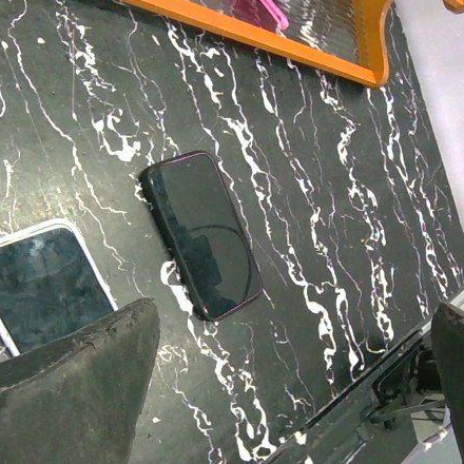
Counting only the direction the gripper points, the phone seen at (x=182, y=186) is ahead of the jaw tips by 8.9 inches.
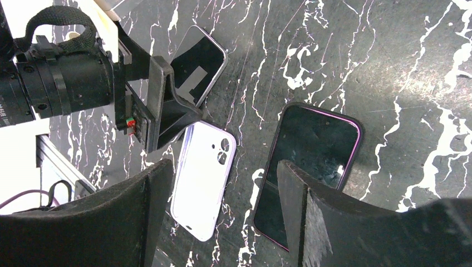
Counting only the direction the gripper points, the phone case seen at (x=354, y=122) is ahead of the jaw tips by 2.1 inches.
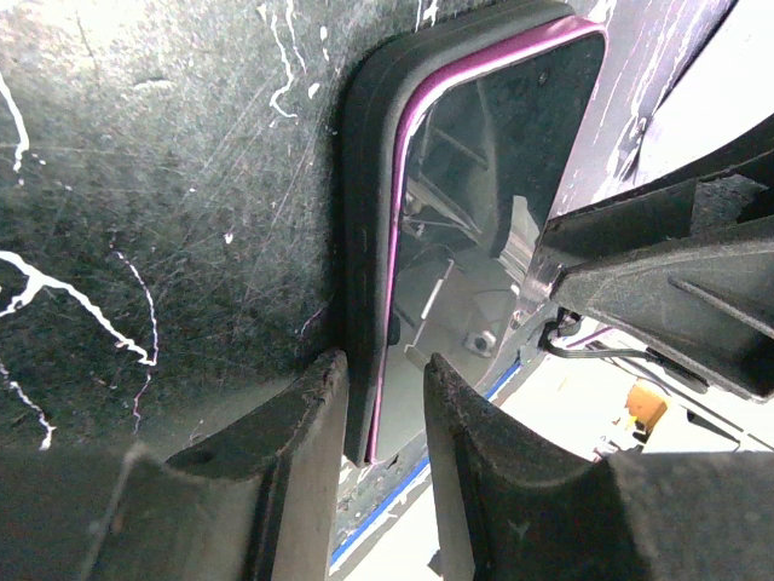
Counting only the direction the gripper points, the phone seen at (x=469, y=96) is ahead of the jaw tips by 0.5 inches.
